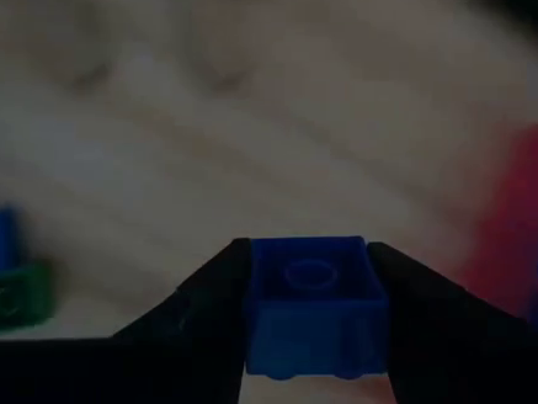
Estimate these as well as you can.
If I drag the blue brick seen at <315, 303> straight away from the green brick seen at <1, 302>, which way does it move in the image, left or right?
Right
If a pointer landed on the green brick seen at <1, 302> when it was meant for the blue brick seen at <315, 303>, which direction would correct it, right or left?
Right
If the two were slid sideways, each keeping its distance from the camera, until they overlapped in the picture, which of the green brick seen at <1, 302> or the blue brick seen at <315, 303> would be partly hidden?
The green brick
